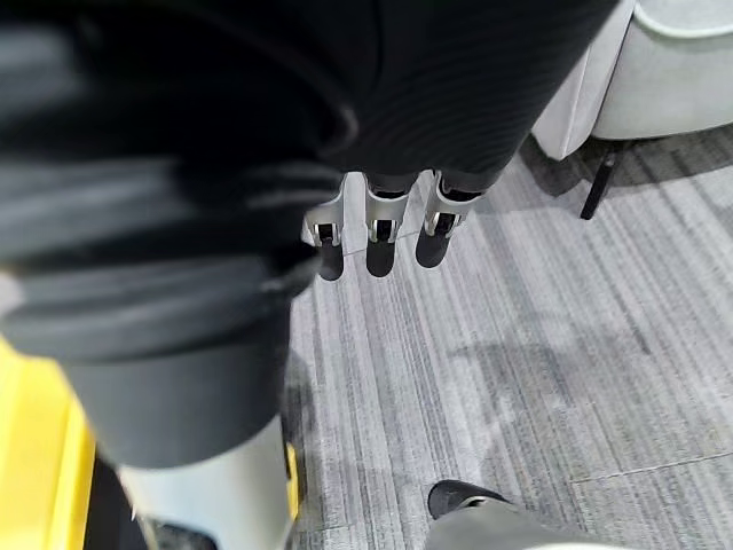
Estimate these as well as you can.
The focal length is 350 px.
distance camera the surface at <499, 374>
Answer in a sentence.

The scene depth at the surface at <499, 374> is 53.3 centimetres.

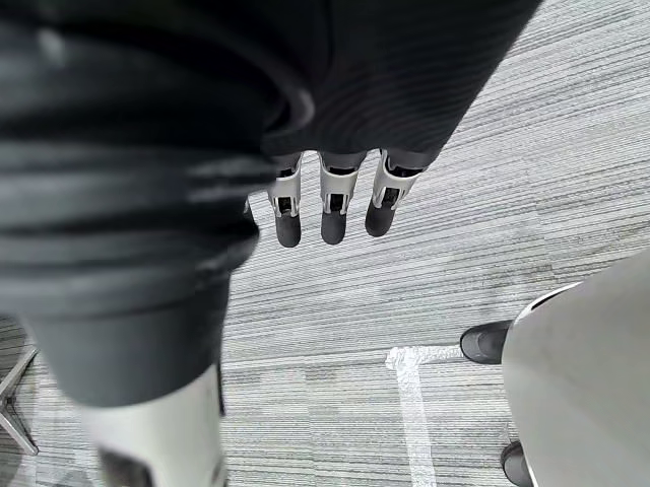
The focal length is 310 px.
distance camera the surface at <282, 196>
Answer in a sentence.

The scene depth at the surface at <282, 196> is 13.3 centimetres.

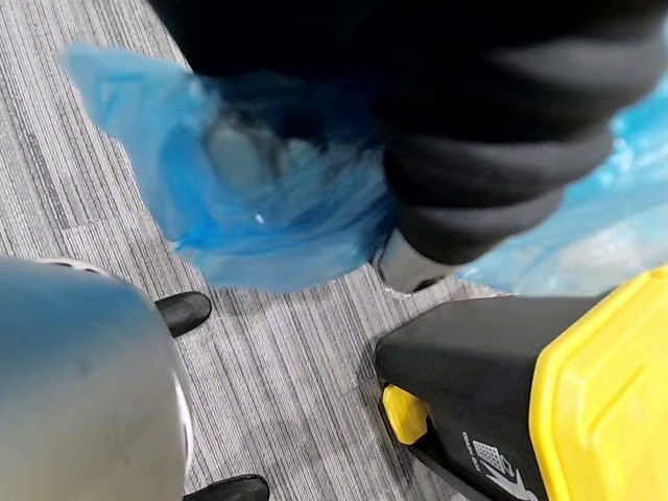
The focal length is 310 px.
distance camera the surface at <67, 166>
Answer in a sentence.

The scene depth at the surface at <67, 166> is 51.0 centimetres.

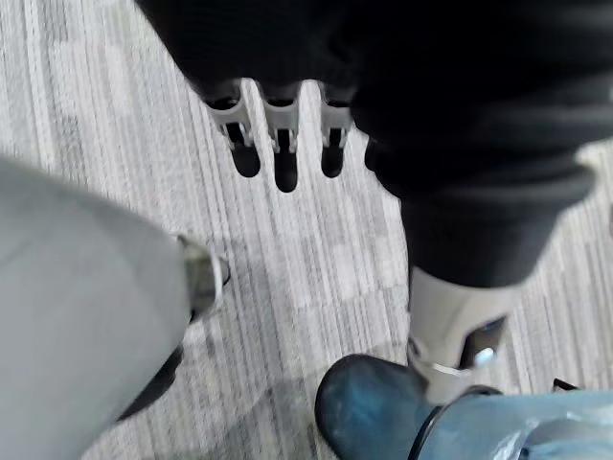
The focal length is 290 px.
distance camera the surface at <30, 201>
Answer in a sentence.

The scene depth at the surface at <30, 201> is 7.4 centimetres.

